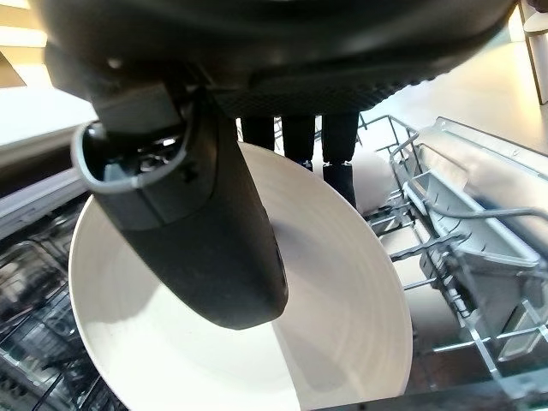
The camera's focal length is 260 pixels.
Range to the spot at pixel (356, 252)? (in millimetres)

It's roughly 101 mm from the lens.

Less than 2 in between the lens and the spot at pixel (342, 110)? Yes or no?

no

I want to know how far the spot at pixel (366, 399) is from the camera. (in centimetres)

Looks like 11.7 cm.

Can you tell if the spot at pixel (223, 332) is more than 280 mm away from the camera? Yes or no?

no

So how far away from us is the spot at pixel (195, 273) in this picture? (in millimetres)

Close to 66 mm.

